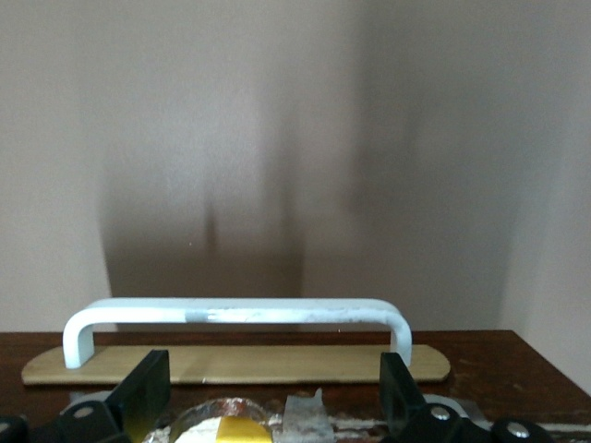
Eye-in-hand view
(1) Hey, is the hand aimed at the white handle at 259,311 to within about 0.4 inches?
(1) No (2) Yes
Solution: (1) No
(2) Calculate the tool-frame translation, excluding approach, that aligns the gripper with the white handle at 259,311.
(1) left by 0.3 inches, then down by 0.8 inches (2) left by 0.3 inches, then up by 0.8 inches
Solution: (2) left by 0.3 inches, then up by 0.8 inches
